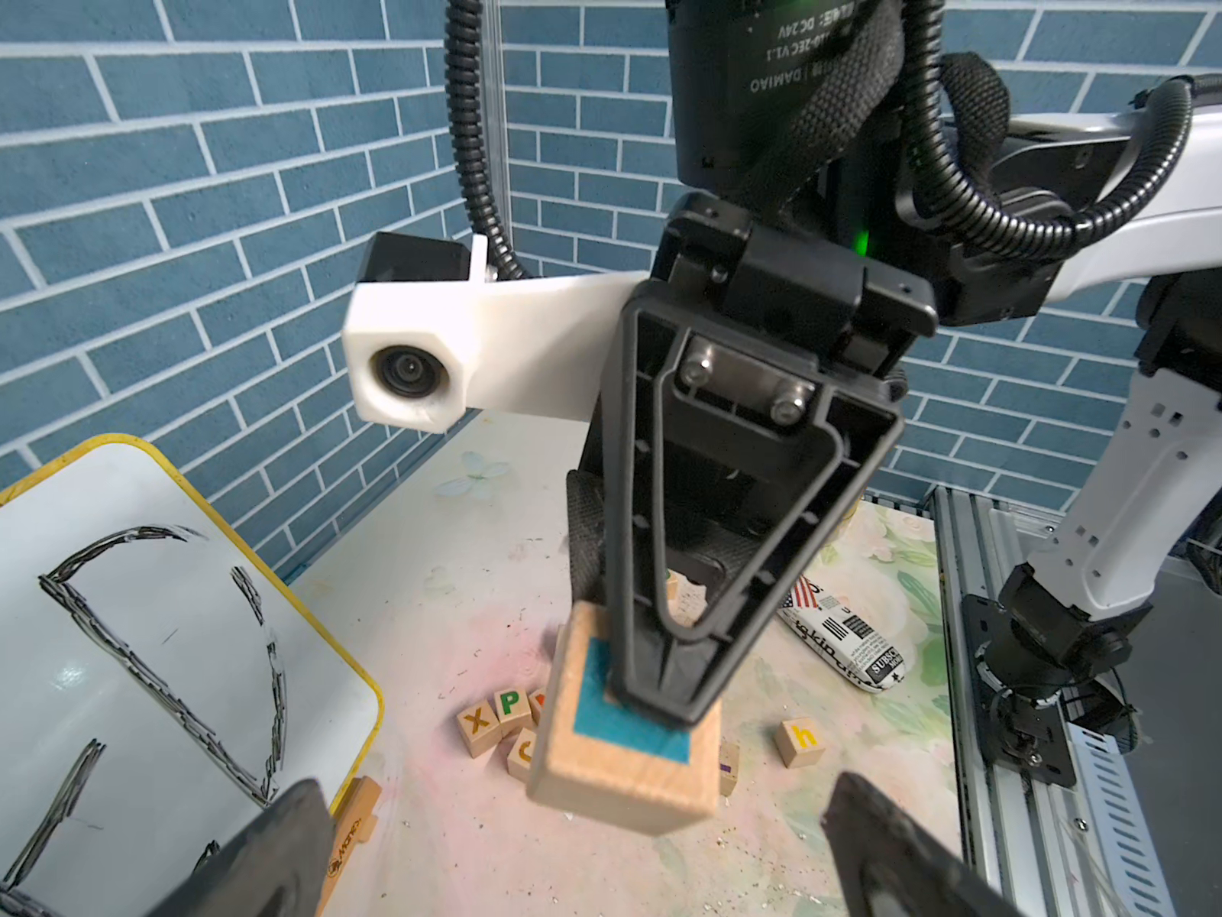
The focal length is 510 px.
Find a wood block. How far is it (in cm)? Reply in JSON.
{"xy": [625, 772], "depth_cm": 8.4}
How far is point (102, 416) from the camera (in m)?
0.41
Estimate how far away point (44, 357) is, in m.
0.37
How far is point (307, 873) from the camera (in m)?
0.08
